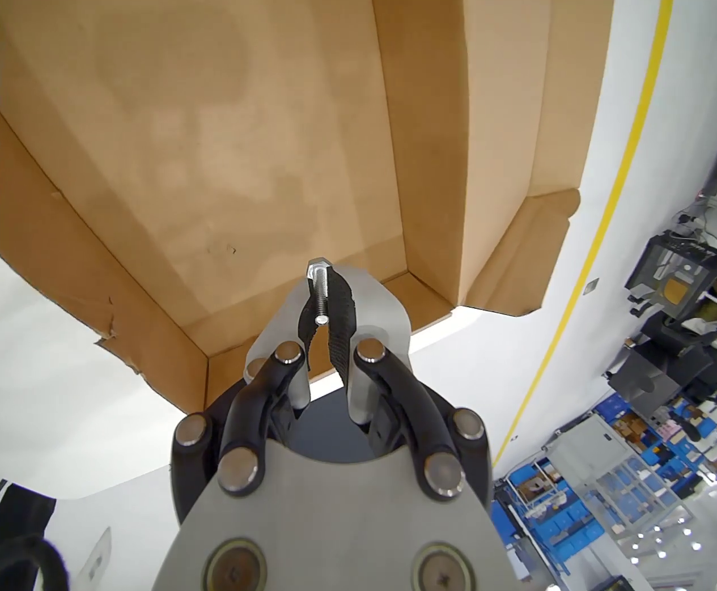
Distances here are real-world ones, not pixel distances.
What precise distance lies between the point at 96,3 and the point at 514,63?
0.748 feet

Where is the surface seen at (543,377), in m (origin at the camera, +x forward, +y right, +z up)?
(2.750, 1.825, -0.814)

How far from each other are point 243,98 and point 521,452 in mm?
5998

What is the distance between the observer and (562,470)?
4.857m

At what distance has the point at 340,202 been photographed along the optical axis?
0.200 metres

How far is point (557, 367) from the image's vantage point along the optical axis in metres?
2.721

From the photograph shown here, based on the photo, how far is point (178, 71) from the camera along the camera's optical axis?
0.412ft

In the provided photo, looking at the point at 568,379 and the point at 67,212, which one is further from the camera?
the point at 568,379

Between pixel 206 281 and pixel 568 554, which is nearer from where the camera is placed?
pixel 206 281

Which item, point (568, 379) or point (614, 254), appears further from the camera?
point (568, 379)

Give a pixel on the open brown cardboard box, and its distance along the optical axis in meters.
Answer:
(194, 136), 0.144 meters

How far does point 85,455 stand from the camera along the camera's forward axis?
26.3 centimetres

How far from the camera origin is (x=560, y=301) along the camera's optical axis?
1.929m

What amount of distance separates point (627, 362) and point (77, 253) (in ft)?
14.660

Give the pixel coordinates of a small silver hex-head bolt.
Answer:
[318, 279]

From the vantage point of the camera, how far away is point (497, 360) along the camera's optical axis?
85.72 inches

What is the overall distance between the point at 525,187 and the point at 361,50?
0.233m

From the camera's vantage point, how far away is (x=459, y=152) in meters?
0.145

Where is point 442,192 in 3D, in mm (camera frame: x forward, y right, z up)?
(172, 52, 65)
